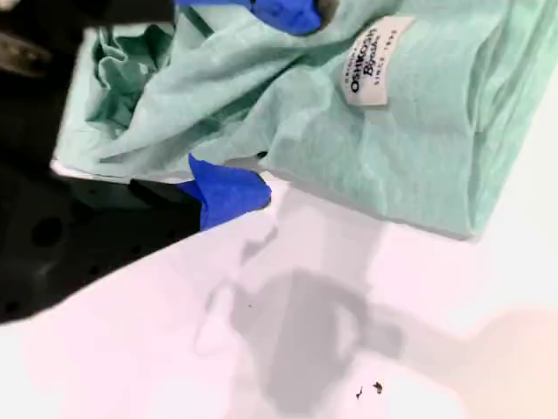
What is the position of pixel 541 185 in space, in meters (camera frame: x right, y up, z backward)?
(0.072, 0.007, -0.103)

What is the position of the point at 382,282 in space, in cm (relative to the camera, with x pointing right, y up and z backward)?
(3.4, -2.6, -12.4)

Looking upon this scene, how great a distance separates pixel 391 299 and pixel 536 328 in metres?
0.04

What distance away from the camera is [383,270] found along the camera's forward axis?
4.91 inches

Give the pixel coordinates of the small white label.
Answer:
(375,61)

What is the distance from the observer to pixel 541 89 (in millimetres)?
104

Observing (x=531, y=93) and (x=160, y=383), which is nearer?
(x=531, y=93)

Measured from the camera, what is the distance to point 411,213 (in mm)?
115

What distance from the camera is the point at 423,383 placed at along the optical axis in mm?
114

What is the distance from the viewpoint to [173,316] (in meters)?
0.18

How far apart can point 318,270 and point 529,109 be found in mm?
85

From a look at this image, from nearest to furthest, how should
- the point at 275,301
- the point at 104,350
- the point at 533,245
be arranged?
the point at 533,245 → the point at 275,301 → the point at 104,350

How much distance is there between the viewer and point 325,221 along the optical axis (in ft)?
0.46

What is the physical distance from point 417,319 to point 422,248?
24mm

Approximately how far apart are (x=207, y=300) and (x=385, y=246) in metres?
0.08

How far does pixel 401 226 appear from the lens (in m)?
0.12

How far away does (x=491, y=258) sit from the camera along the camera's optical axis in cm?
10.8
